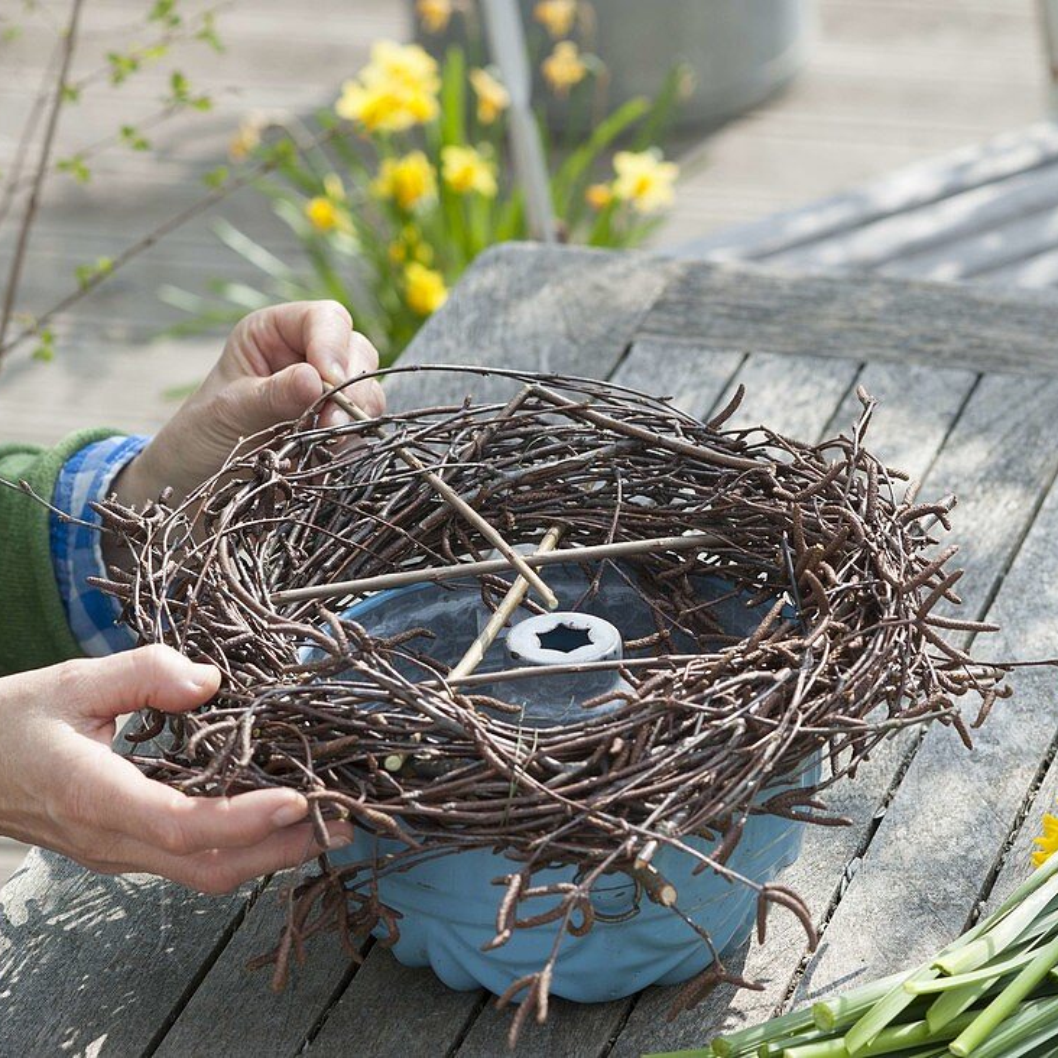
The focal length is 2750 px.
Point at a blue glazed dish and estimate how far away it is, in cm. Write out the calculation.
Pixel: (616, 901)
Edges: (344, 614), (740, 944)
Span in the image = √((740 − 344)² + (944 − 614)²) = 515 px
Actual span ≈ 21.1 cm
Distance from the camera = focal length × actual span ÷ span in the image = 2750 × 21.1 ÷ 515 = 112.7 cm
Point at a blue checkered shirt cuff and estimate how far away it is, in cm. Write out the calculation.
Pixel: (87, 545)
Edges: (88, 654), (90, 444)
Span in the image = √((90 − 88)² + (654 − 444)²) = 210 px
Actual span ≈ 11.1 cm
Distance from the camera = focal length × actual span ÷ span in the image = 2750 × 11.1 ÷ 210 = 145.4 cm
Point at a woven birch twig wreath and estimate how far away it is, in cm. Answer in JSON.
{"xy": [476, 742], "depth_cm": 105.7}
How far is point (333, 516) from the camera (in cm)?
124.5
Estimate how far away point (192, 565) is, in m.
1.176
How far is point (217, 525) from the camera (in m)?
1.196
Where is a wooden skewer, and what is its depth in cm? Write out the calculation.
Pixel: (500, 565)
Edges: (271, 597), (726, 542)
Span in the image = √((726 − 271)² + (597 − 542)²) = 458 px
Actual span ≈ 19.6 cm
Distance from the camera = focal length × actual span ÷ span in the image = 2750 × 19.6 ÷ 458 = 117.7 cm
